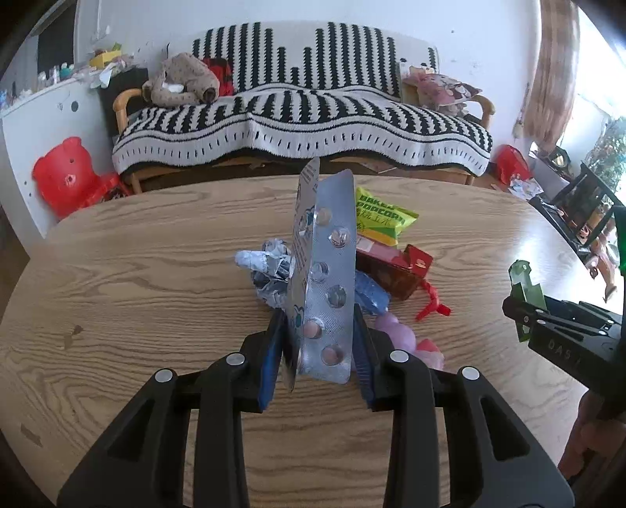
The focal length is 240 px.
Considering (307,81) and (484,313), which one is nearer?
(484,313)

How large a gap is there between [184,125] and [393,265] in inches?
33.91

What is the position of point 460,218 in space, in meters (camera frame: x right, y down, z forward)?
(0.233, -0.056, 0.329)

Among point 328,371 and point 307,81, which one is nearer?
point 328,371

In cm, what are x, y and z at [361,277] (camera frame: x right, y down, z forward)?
(3.8, 1.9, 19.1)

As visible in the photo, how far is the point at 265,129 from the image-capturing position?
715mm

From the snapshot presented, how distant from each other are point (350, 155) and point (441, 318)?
732mm

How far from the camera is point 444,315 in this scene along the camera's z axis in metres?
0.208

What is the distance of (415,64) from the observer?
3.209 feet

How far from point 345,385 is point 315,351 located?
9.9 cm

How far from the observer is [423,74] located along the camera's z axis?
898 millimetres

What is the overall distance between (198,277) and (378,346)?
0.674 feet

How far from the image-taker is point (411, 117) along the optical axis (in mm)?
753

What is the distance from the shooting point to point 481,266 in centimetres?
25.8

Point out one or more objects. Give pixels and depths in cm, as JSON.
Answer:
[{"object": "silver foil blister pack", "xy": [323, 281], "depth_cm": 10.1}]

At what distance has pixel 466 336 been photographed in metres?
0.190

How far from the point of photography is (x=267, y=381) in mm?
73

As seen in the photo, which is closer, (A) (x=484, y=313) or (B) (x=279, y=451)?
(B) (x=279, y=451)
